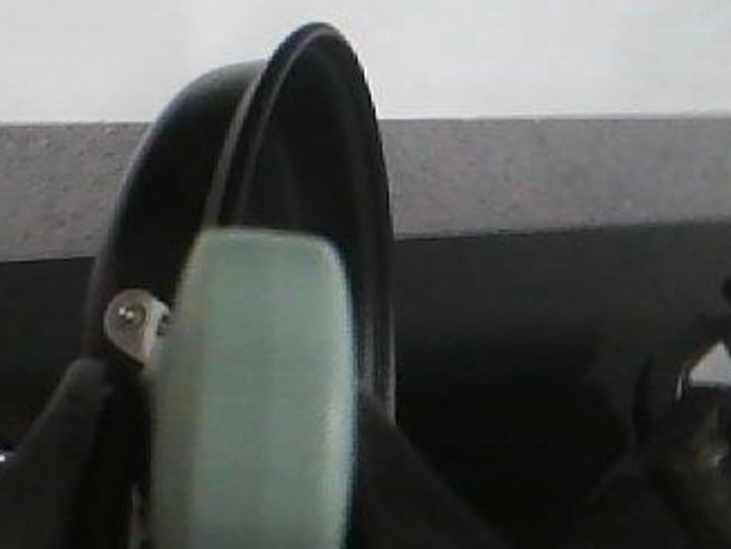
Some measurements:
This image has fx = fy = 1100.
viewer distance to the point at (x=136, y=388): 0.13 m
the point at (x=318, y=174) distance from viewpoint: 0.26 m
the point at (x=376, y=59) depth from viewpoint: 0.63 m
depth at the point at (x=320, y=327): 0.10 m
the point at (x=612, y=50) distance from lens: 0.70 m
